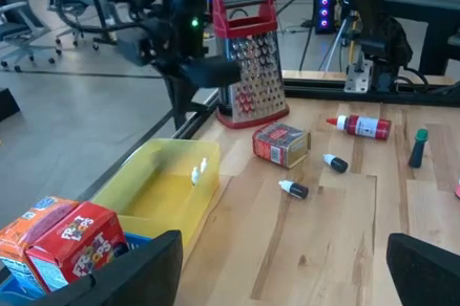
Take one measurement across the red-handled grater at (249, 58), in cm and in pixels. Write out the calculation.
Actual span ≈ 17.7 cm
Edges: (248, 16), (253, 125)
Span in pixels = √((253 - 248)² + (125 - 16)²) = 109 px
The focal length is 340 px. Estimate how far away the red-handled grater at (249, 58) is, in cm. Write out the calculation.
Depth = focal length × actual span / span in pixels = 340 × 17.7 / 109 = 55.2 cm
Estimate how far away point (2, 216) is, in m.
1.65
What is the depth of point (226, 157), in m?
0.53
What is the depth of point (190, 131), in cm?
59.9
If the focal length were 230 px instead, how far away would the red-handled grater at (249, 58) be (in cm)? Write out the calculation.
Depth = focal length × actual span / span in pixels = 230 × 17.7 / 109 = 37.3 cm
